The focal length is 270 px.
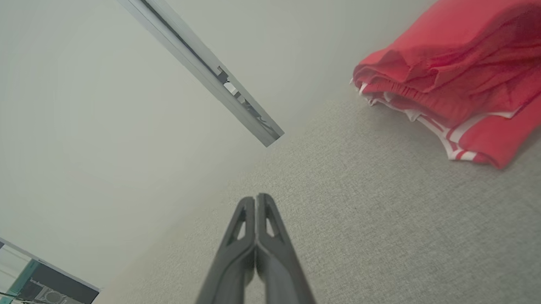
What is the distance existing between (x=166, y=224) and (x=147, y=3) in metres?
0.68

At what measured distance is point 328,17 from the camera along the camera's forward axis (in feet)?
2.22

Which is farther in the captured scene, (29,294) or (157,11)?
(29,294)

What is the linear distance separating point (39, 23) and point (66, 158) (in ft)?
1.22

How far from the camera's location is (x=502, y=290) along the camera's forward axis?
0.14m

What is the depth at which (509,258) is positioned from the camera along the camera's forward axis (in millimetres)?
147

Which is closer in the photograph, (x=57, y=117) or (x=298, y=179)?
(x=298, y=179)

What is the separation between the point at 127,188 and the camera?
854 millimetres

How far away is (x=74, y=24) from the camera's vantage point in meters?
0.64

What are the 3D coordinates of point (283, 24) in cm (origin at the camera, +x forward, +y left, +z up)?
(67.9, -3.0, 30.3)

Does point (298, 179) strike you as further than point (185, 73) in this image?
No

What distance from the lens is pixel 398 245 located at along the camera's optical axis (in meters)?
0.19

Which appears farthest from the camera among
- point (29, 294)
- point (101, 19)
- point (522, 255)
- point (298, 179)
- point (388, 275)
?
point (29, 294)

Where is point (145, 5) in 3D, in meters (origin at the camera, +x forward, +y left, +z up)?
(0.654, 0.297, 0.347)

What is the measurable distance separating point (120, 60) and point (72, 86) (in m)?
0.16

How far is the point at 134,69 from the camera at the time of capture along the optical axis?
2.298ft

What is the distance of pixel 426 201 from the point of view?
0.656 ft

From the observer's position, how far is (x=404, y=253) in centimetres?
18.4

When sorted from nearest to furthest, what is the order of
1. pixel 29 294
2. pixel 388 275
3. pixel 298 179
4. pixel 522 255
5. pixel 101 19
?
pixel 522 255 → pixel 388 275 → pixel 298 179 → pixel 101 19 → pixel 29 294

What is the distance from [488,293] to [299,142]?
0.958 feet

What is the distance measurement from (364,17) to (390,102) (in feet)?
1.67

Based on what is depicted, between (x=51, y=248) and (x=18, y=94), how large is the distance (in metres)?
0.60

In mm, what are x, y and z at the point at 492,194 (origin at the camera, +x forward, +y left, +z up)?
(176, -141, -27)
